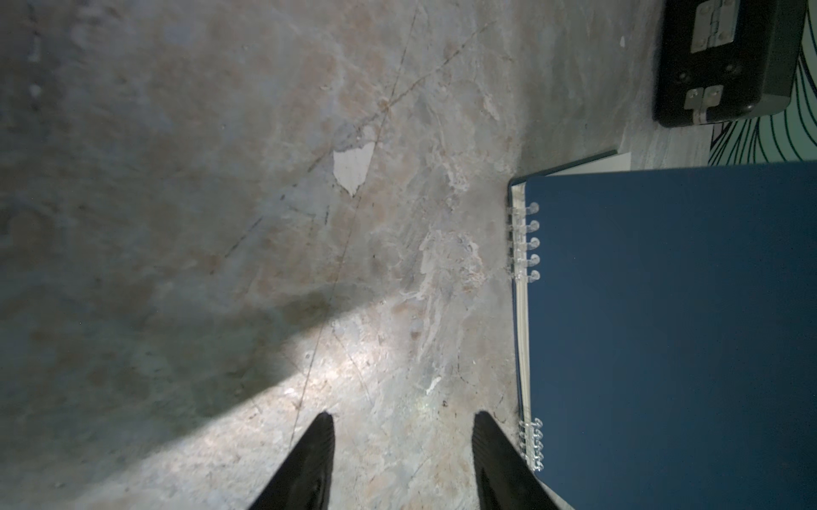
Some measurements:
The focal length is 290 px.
Query: How far is the spiral binding at (523, 238) in front of your fingers, counting only the gripper's forward direction? Give it in cm.
Result: 9.7 centimetres.
Query: Would the jaws have to travel up or down in the wrist-cam image to be aimed directly at the paper scrap at (351, 171)?
Result: Up.
Query: Is the paper scrap at (351, 171) positioned to the left or right of the gripper in this frame?
Result: Left.
Query: Camera view: the spiral binding at (523, 238) left or right of the gripper?
Result: Right.
Query: Wrist camera view: which way, up or down, to aim the gripper at the spiral binding at (523, 238)?
Result: Up.
